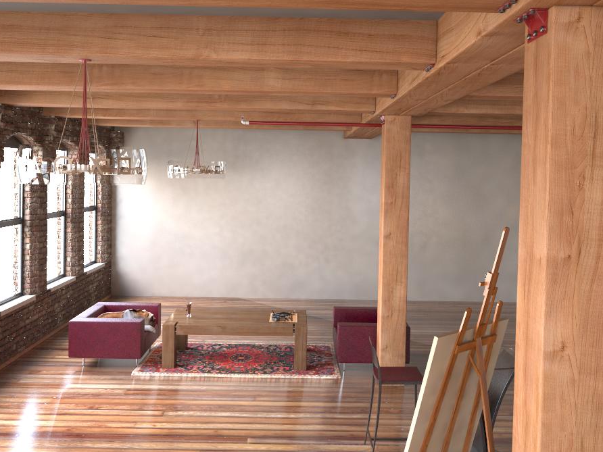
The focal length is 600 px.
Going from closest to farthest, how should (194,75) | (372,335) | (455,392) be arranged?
(455,392), (194,75), (372,335)

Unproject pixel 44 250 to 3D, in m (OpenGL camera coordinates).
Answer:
(-3.59, -0.34, -8.43)

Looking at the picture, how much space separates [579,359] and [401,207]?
4.42 metres

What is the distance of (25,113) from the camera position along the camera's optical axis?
298 inches

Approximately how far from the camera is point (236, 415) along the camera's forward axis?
6.05 m

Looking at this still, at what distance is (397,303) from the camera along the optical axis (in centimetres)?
685

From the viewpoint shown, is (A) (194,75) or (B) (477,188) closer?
(A) (194,75)

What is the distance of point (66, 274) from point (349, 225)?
5.09 m

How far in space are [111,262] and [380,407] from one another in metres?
6.92

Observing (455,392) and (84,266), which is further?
(84,266)

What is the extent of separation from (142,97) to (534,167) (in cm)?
512

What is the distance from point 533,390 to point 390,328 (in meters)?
4.41

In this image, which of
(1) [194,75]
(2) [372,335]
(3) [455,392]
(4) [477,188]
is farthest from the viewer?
(4) [477,188]

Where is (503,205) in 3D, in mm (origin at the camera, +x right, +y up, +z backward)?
(3879, 404, -11456)

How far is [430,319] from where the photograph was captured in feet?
33.1

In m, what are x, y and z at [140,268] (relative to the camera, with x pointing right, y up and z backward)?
(-3.08, -0.81, -11.51)

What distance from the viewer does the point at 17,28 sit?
3.70m

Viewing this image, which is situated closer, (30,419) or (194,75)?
(194,75)

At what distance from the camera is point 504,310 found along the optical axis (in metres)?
10.9

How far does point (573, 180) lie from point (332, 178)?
29.8ft

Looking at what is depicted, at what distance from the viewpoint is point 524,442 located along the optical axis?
8.48 ft

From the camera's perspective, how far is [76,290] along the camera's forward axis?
31.9ft

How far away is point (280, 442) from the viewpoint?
5458 mm
